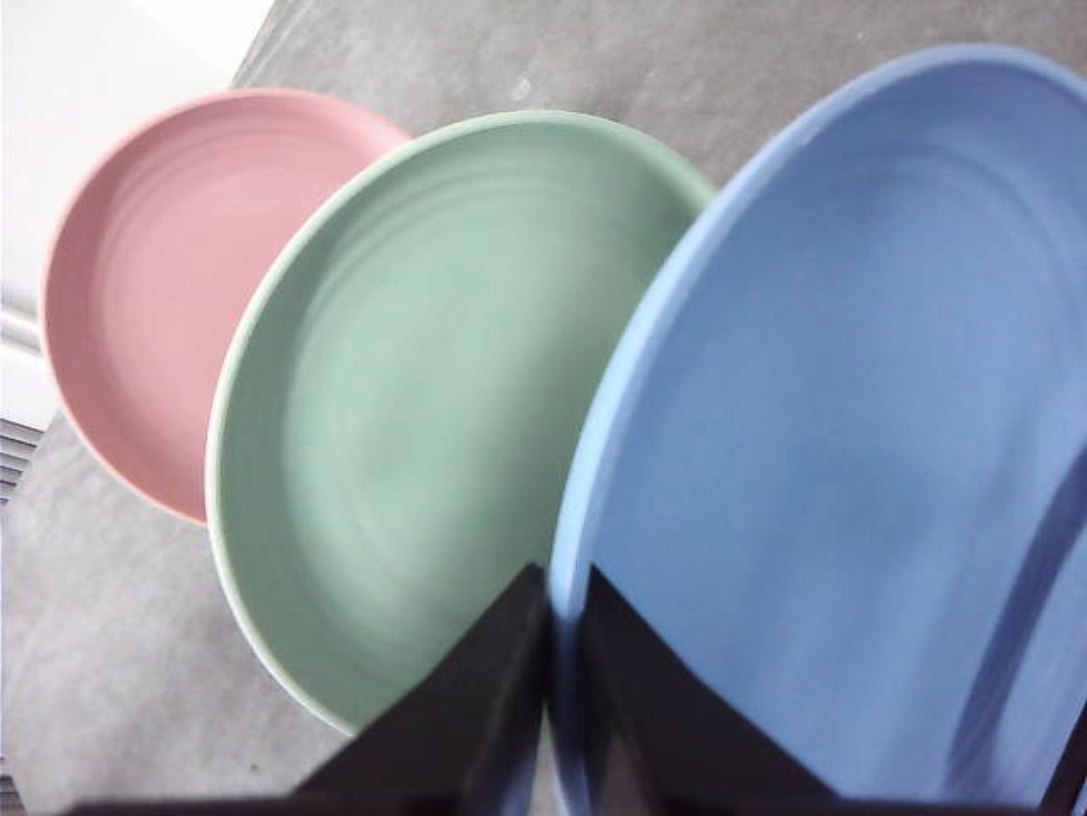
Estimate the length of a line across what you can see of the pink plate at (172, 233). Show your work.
Real span ~ 17.0 cm
Edges: (91, 447), (283, 91)
Span in the image = sqrt((283 - 91)**2 + (447 - 91)**2) = 404 px
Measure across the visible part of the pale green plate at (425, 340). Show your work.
Real span ~ 17.0 cm
Edges: (285, 684), (540, 113)
Span in the image = sqrt((540 - 285)**2 + (684 - 113)**2) = 625 px
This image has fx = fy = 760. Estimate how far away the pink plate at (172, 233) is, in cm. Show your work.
Depth = focal length * real span / span in the image = 760 * 17.0 / 404 = 32.0 cm
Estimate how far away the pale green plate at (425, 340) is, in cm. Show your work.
Depth = focal length * real span / span in the image = 760 * 17.0 / 625 = 20.7 cm
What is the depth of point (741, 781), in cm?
6.8
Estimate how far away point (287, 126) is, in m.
0.338
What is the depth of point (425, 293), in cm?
22.3
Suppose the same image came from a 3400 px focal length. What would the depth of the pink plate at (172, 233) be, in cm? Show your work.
Depth = focal length * real span / span in the image = 3400 * 17.0 / 404 = 143.1 cm
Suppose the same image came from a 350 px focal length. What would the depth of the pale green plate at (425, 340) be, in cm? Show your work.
Depth = focal length * real span / span in the image = 350 * 17.0 / 625 = 9.5 cm
